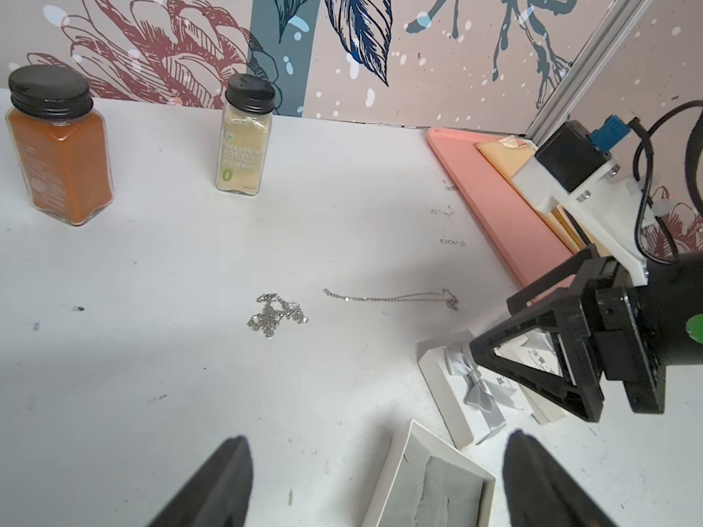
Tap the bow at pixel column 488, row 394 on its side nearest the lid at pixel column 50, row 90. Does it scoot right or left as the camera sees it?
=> right
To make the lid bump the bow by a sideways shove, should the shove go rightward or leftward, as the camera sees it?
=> rightward
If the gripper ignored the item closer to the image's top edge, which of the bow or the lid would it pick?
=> the bow
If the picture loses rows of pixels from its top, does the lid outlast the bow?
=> no
